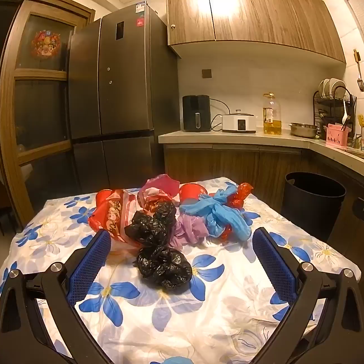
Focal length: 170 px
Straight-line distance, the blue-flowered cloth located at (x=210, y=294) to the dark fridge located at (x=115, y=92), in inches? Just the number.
43.1

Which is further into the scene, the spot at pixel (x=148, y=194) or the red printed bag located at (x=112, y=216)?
spot at pixel (x=148, y=194)

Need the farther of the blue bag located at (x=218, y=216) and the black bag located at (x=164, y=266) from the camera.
blue bag

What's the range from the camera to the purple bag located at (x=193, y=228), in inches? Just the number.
13.0

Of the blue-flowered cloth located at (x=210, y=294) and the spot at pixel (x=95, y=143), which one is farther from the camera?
spot at pixel (x=95, y=143)

